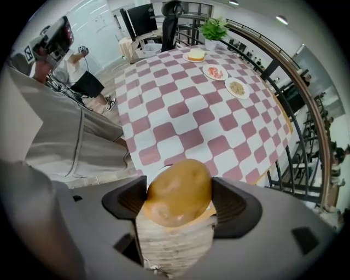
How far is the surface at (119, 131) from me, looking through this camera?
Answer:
About 54.3 centimetres.
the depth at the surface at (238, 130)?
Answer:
About 31.4 centimetres.
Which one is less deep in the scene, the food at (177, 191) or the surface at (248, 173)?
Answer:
The food at (177, 191).
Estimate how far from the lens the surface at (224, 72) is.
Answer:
About 37.5 centimetres.
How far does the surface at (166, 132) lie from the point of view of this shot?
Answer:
About 33.1 centimetres.
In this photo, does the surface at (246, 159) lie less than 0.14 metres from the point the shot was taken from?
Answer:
No.
